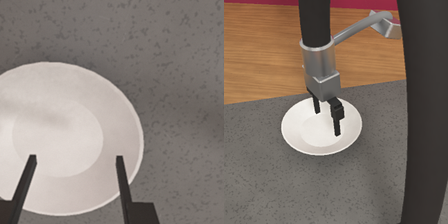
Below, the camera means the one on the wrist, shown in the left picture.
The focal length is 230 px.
In the gripper's forward direction, the gap from the tips to the plate @ (59, 133) measures 1.2 inches.
The lateral offset of the plate @ (59, 133) from the gripper fingertips is 0.6 inches left.
